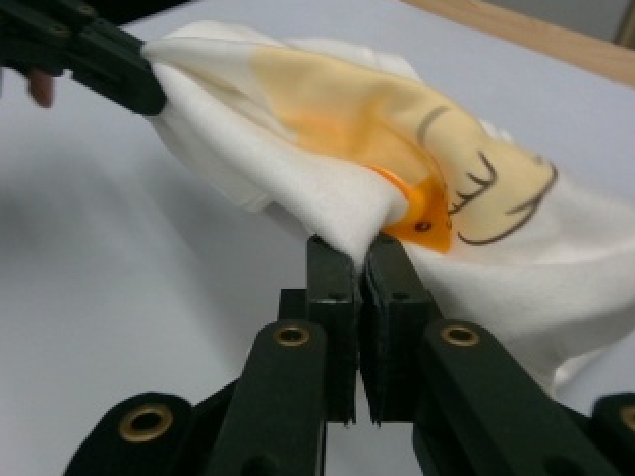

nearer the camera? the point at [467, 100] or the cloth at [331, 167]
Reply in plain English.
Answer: The cloth at [331, 167] is nearer the lens.
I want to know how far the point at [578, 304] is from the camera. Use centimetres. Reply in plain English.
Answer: It's about 9.1 cm away.
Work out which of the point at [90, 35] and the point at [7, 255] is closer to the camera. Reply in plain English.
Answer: The point at [90, 35], by the look of it.
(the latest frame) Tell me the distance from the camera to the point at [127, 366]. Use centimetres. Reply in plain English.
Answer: Roughly 20.8 cm from the viewpoint.
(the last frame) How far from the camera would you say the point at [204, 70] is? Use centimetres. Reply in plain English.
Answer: About 14.7 cm from the camera.
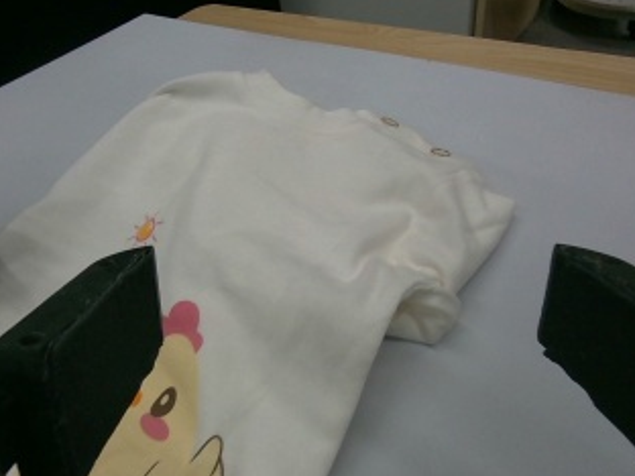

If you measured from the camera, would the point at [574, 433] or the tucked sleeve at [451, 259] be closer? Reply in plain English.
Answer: The point at [574, 433], I think.
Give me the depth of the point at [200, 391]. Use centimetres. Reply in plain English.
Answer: Roughly 18.4 cm.
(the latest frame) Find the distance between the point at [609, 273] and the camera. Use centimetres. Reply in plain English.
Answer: Approximately 7.9 cm.
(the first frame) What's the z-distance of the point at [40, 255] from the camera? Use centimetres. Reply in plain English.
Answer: The camera is 25.9 cm from the point at [40, 255].
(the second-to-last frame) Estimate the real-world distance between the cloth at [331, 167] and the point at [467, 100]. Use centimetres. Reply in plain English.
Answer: Looks like 26.1 cm.
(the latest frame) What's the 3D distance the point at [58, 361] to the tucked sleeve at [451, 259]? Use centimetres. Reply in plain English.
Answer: Looks like 17.9 cm.
